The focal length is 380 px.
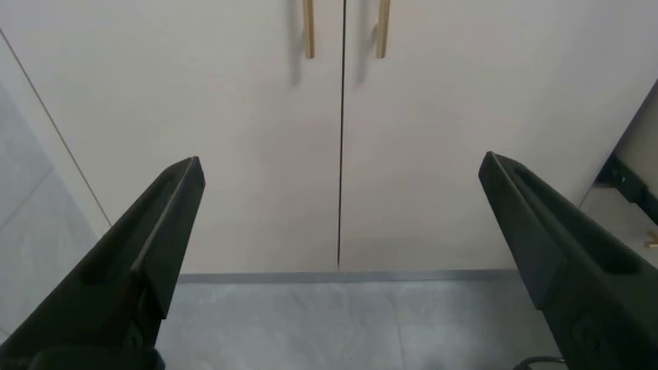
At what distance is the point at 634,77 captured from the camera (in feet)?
1.571

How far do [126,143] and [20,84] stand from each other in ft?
0.465

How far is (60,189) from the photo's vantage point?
0.568m

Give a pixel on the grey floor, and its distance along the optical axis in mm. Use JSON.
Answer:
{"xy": [293, 317], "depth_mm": 800}

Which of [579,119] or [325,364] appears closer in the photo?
[579,119]

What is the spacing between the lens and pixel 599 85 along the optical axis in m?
0.485

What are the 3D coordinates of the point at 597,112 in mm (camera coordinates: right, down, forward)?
(359, -97, 512)

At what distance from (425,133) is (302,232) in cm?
27.8

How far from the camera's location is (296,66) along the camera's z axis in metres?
0.458

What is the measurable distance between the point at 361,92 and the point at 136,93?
0.291m

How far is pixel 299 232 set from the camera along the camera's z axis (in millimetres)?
670

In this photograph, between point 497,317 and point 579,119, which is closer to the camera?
point 579,119

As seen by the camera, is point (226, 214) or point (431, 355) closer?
point (226, 214)

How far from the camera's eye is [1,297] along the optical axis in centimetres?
46.5

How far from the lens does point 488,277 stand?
2.838 feet

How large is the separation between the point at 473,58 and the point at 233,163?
0.353 metres

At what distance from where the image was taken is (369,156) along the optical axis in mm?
557

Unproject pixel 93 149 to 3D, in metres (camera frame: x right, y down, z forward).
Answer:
(-0.344, -0.052, 0.536)
